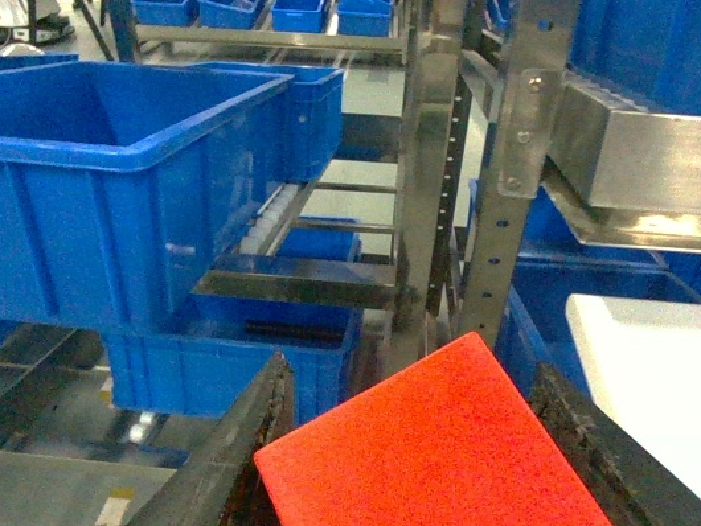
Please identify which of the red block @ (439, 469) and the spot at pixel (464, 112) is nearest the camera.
The red block @ (439, 469).
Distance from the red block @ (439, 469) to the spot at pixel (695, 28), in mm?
484mm.
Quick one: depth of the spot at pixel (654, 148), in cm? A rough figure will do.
36cm.
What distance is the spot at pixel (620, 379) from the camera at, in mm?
404mm.
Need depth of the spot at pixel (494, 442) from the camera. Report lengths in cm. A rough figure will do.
7cm.
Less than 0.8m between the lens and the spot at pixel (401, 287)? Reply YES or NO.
YES.
